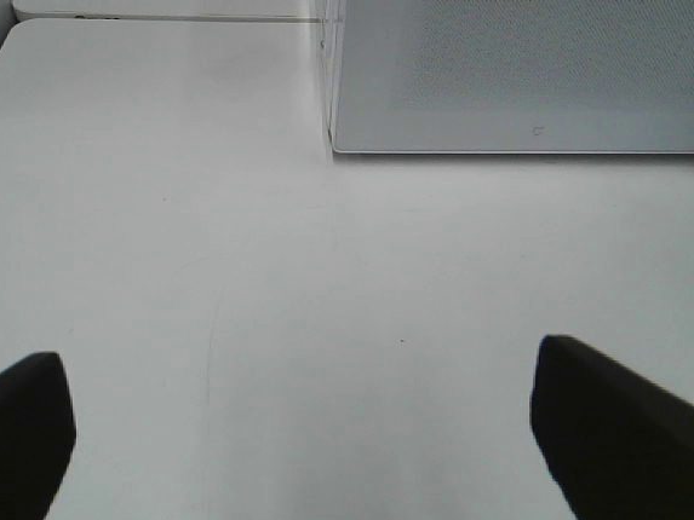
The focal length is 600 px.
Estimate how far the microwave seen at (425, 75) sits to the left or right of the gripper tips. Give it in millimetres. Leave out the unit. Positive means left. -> -106
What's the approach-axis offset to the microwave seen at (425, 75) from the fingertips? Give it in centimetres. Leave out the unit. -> 41.3
